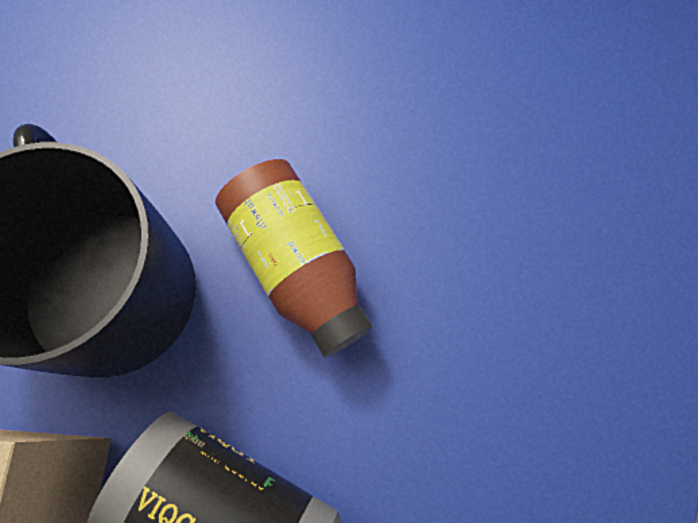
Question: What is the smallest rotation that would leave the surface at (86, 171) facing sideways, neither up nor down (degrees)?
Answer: 0°

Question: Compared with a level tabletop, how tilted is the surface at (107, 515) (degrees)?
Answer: 25°

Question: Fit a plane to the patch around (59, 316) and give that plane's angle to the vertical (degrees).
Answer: 90°

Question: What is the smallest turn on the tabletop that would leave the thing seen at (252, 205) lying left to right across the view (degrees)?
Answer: 59°

